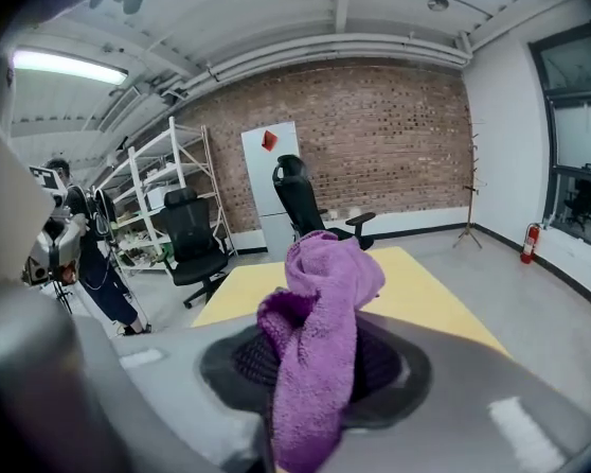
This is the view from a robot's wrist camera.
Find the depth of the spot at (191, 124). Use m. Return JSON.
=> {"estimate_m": 1.85}
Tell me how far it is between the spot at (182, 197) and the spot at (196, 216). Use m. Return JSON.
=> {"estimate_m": 0.23}
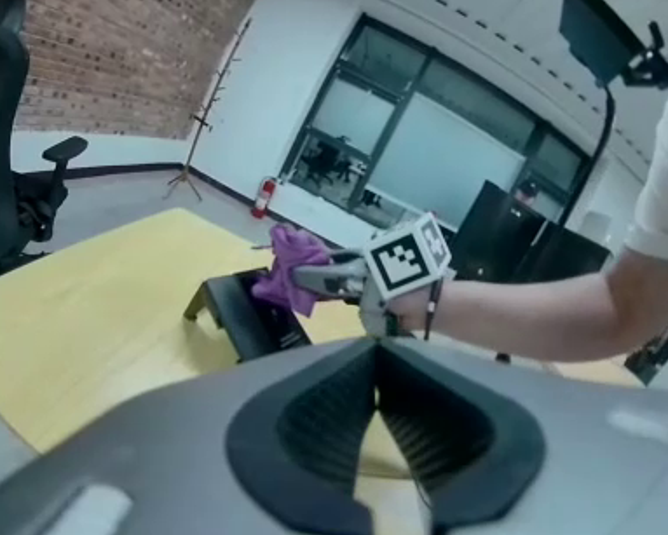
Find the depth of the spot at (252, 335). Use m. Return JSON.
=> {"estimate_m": 0.33}
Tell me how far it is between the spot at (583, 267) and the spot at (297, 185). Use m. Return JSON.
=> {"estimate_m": 2.63}
